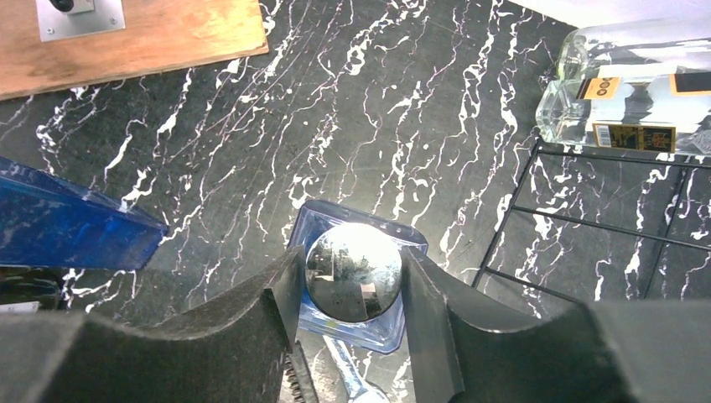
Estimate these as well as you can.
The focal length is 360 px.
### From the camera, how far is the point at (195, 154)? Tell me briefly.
Maybe 17.5 in.

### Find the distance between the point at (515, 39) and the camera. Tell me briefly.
About 19.9 in.

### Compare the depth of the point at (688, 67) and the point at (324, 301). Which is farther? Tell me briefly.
That's the point at (688, 67).

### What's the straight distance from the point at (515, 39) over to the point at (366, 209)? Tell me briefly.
My estimate is 12.7 in.

